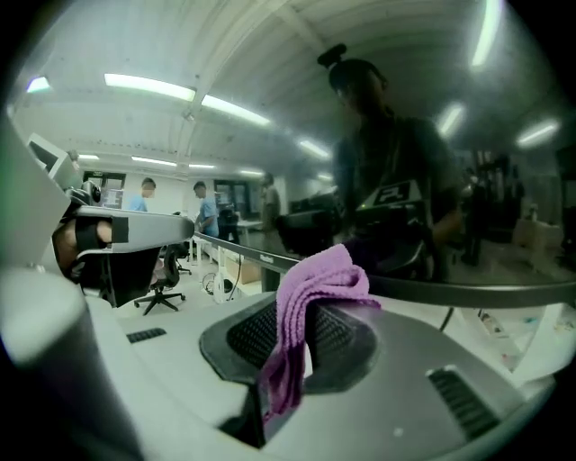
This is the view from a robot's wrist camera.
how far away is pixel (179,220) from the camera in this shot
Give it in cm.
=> Roughly 11.5 cm.
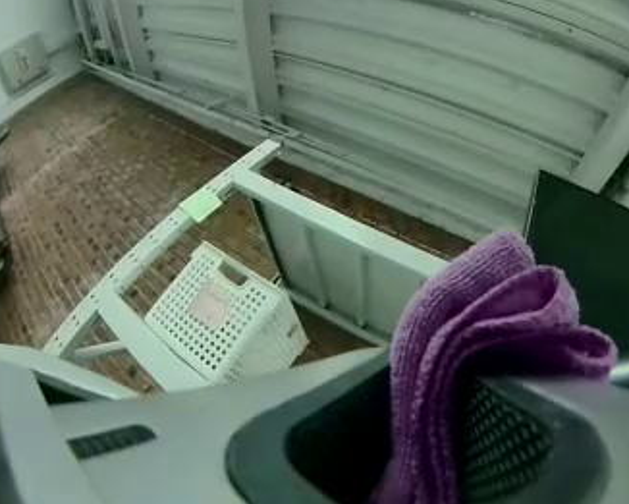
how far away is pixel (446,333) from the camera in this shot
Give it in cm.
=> Roughly 7.6 cm.
